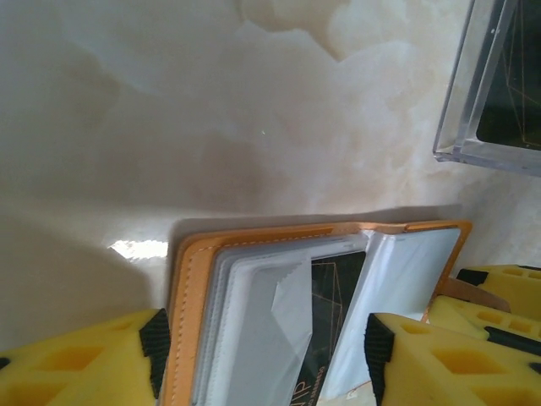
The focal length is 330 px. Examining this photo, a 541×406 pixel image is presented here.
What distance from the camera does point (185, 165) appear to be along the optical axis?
8.7 centimetres

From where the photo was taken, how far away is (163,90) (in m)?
0.077

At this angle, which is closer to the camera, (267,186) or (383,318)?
(383,318)

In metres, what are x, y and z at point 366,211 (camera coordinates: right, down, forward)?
(0.042, 0.002, 0.138)

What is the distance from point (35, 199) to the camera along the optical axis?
7.1 centimetres

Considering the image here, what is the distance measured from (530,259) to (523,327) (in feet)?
0.666

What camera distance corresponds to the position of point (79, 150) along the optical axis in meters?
0.072

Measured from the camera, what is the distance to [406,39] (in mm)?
112

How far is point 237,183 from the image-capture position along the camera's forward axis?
0.098 m

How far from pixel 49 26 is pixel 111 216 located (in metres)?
0.041

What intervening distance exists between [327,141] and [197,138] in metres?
0.046

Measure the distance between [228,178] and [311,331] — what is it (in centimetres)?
7.3

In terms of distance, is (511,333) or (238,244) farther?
(511,333)

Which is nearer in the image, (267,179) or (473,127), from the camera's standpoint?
(267,179)

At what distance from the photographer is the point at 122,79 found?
0.071 meters

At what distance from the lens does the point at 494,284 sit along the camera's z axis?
20.2 cm

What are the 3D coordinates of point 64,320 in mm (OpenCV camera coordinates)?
(-52, 30, 86)
